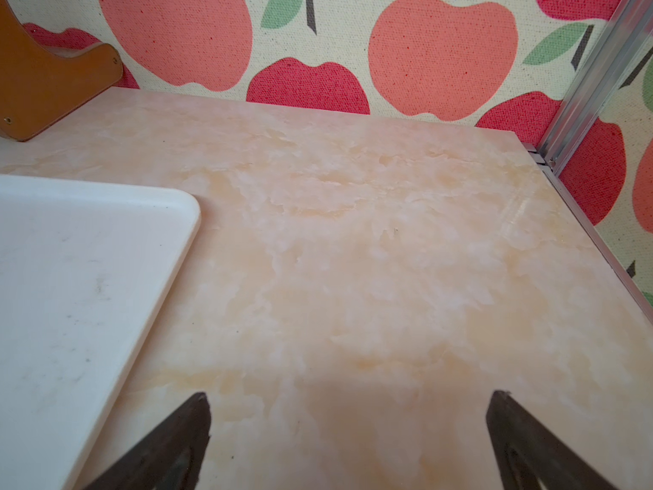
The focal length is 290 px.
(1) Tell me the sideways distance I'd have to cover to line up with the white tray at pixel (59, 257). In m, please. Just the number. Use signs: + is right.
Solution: -0.20
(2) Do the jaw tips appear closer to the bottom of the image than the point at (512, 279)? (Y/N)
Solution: Y
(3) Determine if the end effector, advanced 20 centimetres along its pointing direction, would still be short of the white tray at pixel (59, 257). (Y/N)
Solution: N
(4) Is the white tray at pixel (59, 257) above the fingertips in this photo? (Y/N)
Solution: Y
